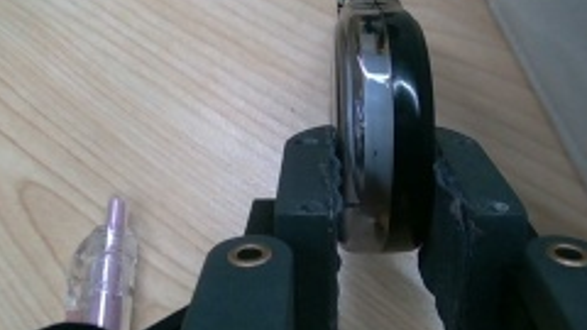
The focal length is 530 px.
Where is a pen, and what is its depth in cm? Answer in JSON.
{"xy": [99, 304], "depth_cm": 12.3}
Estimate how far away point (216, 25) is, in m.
0.189
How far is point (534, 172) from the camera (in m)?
0.144
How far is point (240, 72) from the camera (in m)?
0.175
